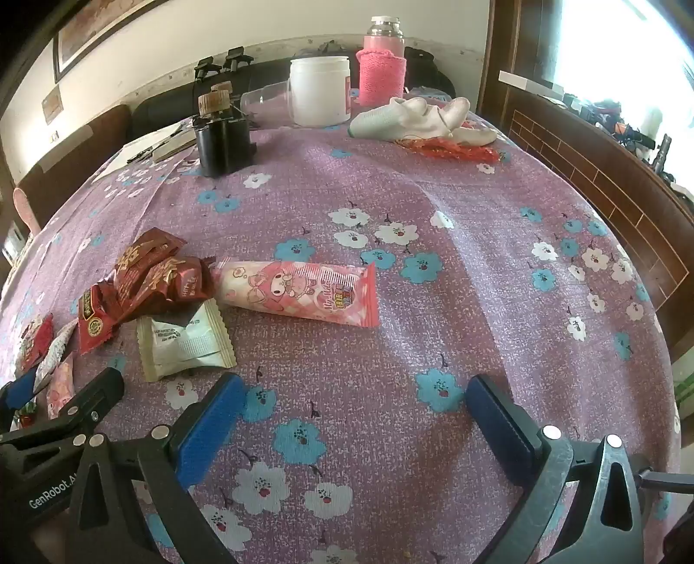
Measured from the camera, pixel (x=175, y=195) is 21 cm away.
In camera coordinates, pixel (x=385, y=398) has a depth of 11 cm.
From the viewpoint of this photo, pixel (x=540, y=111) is 63 cm away.
